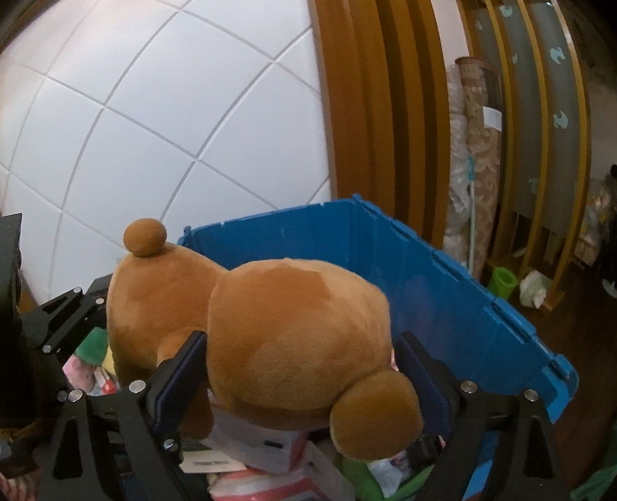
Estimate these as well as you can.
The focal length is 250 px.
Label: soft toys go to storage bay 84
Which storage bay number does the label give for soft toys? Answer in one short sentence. Soft toys go to storage bay 84.
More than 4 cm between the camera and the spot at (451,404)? yes
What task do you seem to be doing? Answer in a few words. Picking up a plush toy
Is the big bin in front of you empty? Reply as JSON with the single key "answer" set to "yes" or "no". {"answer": "no"}
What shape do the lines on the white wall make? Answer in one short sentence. The lines on the white wall form diamond shapes.
